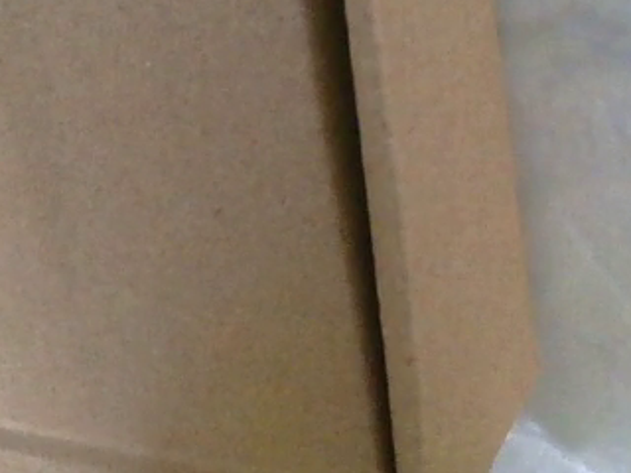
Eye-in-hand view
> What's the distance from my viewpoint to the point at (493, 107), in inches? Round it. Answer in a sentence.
Relative to the camera, the point at (493, 107) sits at a depth of 4 in.
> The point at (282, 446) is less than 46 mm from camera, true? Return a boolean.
false
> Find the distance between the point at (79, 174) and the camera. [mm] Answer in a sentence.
The point at (79, 174) has a depth from the camera of 97 mm.
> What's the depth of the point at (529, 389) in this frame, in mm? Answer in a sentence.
The point at (529, 389) lies at roughly 112 mm from the camera.
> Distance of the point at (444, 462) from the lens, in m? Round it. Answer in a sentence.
From the viewpoint of this photo, the point at (444, 462) is 0.09 m away.
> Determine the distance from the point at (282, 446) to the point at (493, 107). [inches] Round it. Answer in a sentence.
Measured point to point, the point at (282, 446) and the point at (493, 107) are 2 in apart.
